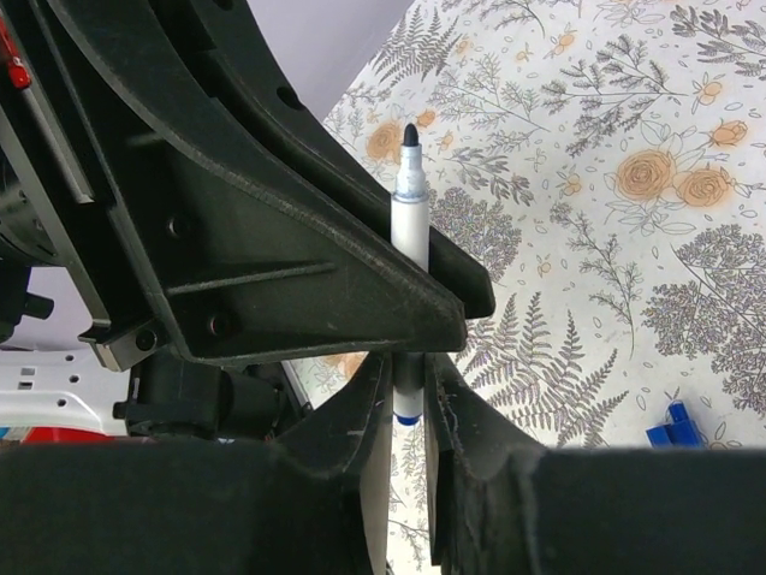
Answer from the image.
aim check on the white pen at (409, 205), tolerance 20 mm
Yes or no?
no
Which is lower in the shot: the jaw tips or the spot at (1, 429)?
the spot at (1, 429)
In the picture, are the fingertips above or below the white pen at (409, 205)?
below
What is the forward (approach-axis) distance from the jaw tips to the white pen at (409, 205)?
about 12 mm
